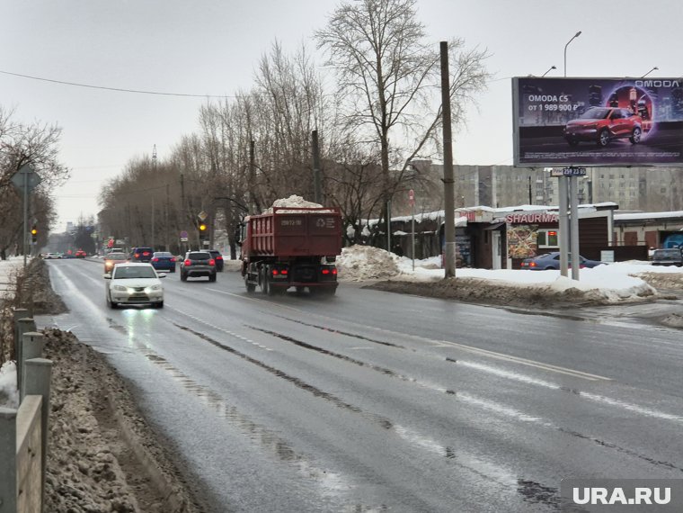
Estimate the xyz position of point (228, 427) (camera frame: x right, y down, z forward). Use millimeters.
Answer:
(-1103, 1666, 8250)

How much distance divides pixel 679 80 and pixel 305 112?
3578cm

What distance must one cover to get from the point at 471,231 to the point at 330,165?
1037 cm

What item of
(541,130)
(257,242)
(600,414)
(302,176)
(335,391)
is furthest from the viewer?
(302,176)

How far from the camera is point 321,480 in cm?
623

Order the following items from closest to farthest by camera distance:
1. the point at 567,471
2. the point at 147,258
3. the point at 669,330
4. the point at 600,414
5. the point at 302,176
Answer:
the point at 567,471 → the point at 600,414 → the point at 669,330 → the point at 302,176 → the point at 147,258

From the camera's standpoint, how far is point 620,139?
89.1ft

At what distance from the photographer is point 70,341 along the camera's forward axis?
48.7ft

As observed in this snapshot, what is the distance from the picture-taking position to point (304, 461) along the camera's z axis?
6.82m

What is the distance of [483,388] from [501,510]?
497 centimetres

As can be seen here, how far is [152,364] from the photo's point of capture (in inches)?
512

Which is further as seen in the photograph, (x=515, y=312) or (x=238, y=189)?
(x=238, y=189)

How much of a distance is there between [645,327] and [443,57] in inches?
611

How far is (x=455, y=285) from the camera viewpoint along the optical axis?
2984cm

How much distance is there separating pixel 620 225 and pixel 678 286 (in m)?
44.4

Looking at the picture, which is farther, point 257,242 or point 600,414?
point 257,242

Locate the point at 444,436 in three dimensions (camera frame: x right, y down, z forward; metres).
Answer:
(0.94, 1.63, 7.66)

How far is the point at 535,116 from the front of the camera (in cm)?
2669

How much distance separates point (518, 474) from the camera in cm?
628

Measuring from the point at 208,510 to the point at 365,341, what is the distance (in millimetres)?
10320

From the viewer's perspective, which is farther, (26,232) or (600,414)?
(26,232)

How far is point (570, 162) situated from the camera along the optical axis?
87.4 feet

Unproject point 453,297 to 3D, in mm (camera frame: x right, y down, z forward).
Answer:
(3804, 1390, 28672)
